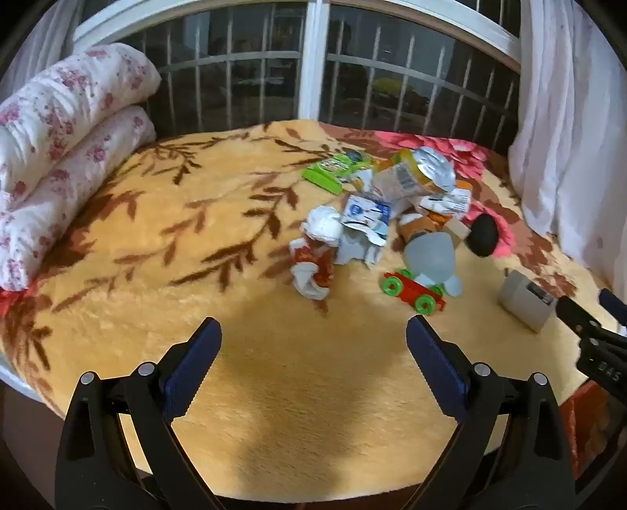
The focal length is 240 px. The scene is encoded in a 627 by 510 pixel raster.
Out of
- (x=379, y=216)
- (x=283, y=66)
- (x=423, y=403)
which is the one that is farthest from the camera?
(x=283, y=66)

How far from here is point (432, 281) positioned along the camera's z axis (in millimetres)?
249

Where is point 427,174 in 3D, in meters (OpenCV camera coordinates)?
(0.101, -0.072, 0.191)

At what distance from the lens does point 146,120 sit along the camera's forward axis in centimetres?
45.0

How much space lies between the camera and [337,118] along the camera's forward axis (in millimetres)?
680

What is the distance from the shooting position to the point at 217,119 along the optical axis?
0.658 meters

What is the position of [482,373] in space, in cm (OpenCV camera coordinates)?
(5.7, 4.0, 6.0)

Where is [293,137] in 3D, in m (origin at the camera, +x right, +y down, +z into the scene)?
(-0.052, -0.277, 0.522)

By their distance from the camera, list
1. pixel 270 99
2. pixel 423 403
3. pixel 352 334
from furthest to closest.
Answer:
pixel 270 99 > pixel 352 334 > pixel 423 403

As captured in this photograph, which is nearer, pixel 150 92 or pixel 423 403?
pixel 423 403

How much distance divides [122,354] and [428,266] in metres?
0.316

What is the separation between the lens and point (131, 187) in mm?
328

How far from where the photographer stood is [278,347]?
179 millimetres

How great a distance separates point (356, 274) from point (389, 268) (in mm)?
47

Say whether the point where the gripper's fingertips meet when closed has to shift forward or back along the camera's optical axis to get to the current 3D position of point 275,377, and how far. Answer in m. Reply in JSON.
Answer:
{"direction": "forward", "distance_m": 0.027}

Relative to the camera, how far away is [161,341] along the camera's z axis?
0.163 meters

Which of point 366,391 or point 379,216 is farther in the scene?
point 379,216

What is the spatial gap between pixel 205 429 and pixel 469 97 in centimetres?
100.7

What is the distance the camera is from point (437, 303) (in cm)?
21.0

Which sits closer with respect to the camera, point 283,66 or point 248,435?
point 248,435

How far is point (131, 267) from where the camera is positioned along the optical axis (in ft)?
0.738

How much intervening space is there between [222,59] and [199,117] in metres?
0.217

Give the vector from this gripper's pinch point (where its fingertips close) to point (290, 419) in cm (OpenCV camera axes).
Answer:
(-1.6, 7.6, 0.4)

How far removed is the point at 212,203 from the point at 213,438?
0.287 meters

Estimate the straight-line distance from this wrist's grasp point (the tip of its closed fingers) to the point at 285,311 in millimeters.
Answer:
85

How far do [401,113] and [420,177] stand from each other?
0.629 meters

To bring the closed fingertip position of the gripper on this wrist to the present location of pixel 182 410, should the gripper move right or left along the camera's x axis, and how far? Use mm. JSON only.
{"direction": "left", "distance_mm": 45}
